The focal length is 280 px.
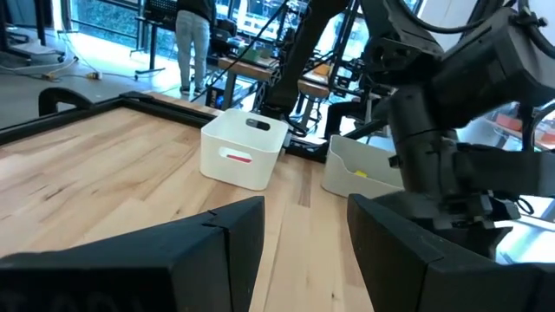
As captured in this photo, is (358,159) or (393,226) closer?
(393,226)

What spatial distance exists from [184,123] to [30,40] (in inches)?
168.71

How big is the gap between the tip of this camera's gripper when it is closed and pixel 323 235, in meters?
0.348

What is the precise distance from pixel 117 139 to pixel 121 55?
15.189 feet

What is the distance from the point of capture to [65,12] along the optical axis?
3.798m

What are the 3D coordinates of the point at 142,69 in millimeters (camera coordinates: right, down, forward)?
(-1948, -1258, 3945)

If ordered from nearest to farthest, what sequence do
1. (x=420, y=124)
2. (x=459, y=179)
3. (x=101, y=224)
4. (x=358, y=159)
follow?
(x=459, y=179) < (x=420, y=124) < (x=101, y=224) < (x=358, y=159)

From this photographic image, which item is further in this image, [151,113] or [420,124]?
[151,113]

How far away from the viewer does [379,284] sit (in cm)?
7.9

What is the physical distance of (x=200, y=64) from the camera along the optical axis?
128.39 inches

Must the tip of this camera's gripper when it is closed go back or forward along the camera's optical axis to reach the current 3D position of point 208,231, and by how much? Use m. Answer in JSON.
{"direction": "back", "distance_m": 0.047}

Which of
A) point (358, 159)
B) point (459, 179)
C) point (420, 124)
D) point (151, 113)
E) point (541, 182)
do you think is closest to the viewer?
point (541, 182)

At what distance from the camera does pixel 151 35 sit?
13.430 ft

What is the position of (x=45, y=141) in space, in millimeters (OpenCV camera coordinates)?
(-397, -29, 470)

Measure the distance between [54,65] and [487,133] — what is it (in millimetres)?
5375

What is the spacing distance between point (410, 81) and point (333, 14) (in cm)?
28.4

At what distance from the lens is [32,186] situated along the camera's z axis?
0.368m

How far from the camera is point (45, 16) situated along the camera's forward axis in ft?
11.786

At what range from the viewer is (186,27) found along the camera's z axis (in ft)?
9.925

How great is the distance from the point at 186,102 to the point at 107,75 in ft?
11.144

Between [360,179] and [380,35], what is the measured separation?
290 millimetres

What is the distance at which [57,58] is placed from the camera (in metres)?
3.442

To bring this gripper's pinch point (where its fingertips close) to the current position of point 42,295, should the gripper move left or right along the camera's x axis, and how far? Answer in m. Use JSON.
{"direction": "left", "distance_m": 0.041}

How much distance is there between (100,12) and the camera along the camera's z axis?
4074 mm

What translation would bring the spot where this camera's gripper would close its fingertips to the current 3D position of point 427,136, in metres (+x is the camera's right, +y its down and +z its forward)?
(0.124, -0.039, 0.144)

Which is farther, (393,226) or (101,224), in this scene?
(101,224)

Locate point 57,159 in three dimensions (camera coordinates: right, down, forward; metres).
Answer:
(-0.349, 0.001, 0.435)
